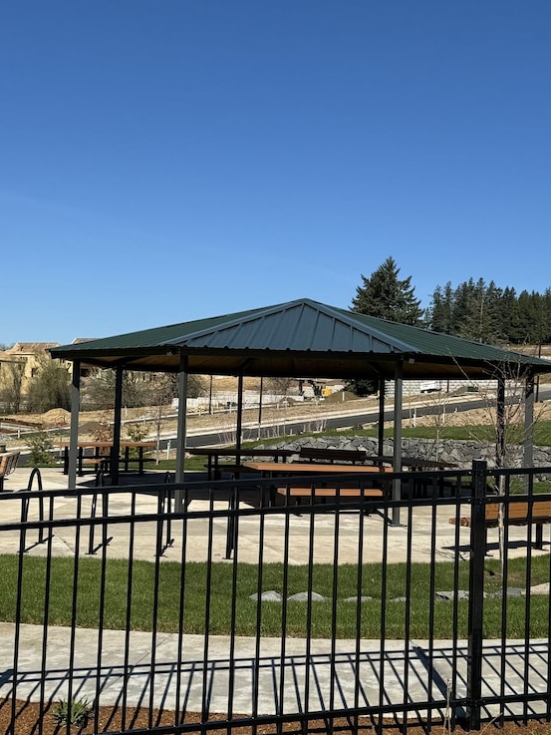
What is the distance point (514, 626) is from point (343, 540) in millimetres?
4760

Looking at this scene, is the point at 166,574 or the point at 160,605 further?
the point at 166,574

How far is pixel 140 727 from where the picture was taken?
12.1 feet

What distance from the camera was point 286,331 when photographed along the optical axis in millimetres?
13354

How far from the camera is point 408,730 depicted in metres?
3.78

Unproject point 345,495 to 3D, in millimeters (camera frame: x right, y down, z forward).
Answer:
(1193, 2183, 12489)

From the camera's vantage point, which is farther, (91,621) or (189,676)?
(91,621)

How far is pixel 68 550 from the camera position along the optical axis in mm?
9150

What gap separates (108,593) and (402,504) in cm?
405

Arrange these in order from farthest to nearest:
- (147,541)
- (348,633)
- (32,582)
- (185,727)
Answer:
(147,541) > (32,582) > (348,633) > (185,727)

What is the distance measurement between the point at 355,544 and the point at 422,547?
938 mm

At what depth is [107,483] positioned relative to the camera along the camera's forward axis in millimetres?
16042

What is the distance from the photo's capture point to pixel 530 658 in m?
5.10

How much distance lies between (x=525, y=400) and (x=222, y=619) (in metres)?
9.79

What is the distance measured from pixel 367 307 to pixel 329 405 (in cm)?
1103

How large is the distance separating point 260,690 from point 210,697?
13.0 inches

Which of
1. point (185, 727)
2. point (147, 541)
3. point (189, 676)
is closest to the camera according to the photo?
point (185, 727)

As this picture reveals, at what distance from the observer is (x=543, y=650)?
17.4ft

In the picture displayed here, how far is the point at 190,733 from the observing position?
12.1 ft

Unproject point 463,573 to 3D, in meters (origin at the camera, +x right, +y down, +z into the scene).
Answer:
(2.12, 2.33, 8.23)

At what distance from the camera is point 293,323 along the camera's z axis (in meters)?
13.9

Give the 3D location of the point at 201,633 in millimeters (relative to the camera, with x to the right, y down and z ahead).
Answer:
(-572, 2063, 5628)
